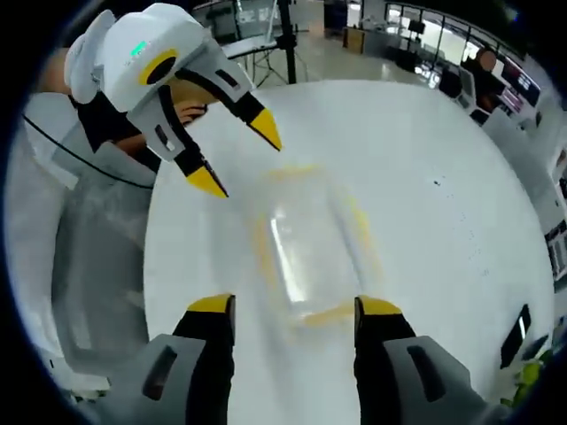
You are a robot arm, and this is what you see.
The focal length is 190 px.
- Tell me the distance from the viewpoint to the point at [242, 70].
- 11.7 cm
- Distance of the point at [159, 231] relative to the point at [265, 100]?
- 43.8 cm
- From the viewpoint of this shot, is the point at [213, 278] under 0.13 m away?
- no
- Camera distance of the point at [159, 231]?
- 28.3 cm
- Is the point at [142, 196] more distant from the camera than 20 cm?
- yes
